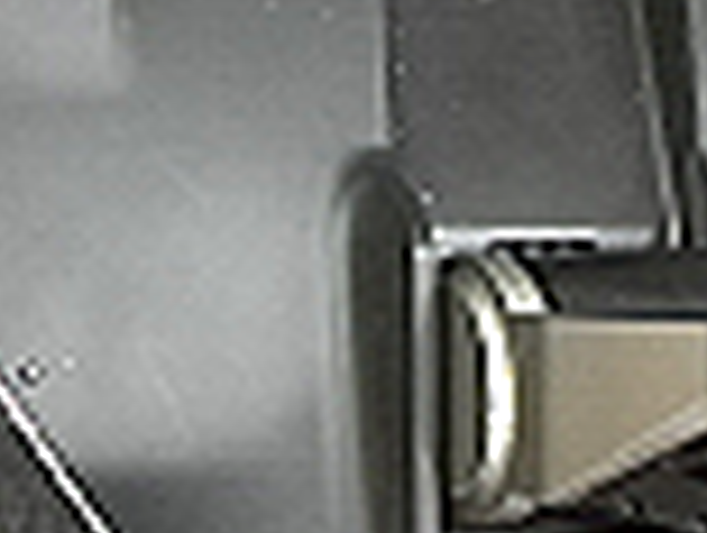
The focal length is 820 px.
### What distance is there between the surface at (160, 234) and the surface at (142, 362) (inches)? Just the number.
2.4

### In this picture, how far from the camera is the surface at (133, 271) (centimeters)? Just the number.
38.2

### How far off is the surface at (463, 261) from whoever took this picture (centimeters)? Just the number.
37.7

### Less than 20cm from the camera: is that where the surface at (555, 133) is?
No

